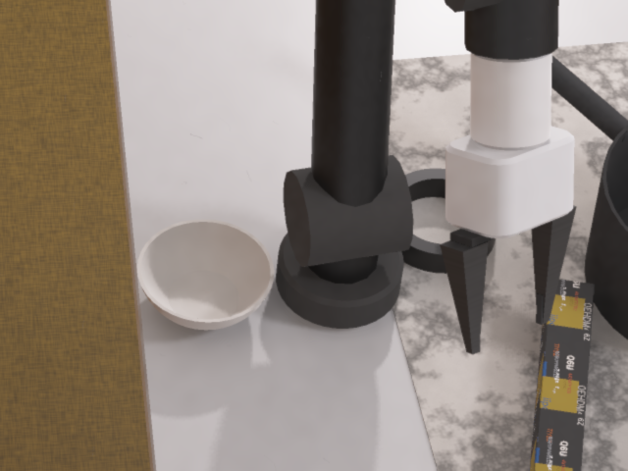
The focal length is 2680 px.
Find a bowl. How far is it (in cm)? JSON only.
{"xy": [205, 273], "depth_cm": 224.7}
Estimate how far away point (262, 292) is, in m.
2.208
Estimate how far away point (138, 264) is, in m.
2.201
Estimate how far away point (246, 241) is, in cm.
223.6
